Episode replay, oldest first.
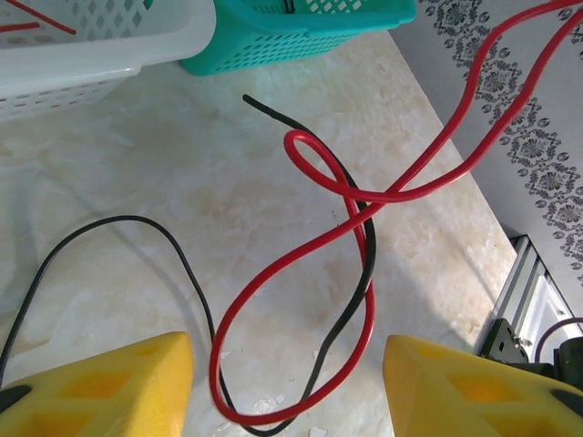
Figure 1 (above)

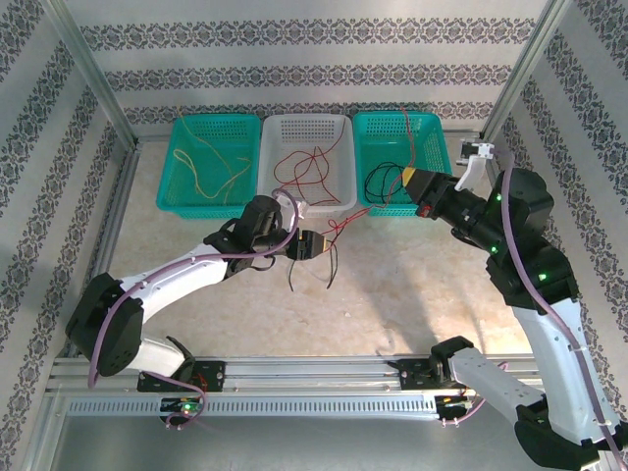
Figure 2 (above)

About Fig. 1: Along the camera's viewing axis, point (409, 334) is 36 cm out.
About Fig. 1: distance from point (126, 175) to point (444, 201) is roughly 40 cm
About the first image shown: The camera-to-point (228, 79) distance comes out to 33 cm.
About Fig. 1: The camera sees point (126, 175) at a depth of 24 cm.
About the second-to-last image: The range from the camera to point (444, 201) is 48 cm.
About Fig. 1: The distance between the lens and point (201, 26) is 18 cm.
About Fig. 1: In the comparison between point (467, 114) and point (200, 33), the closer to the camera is point (200, 33).
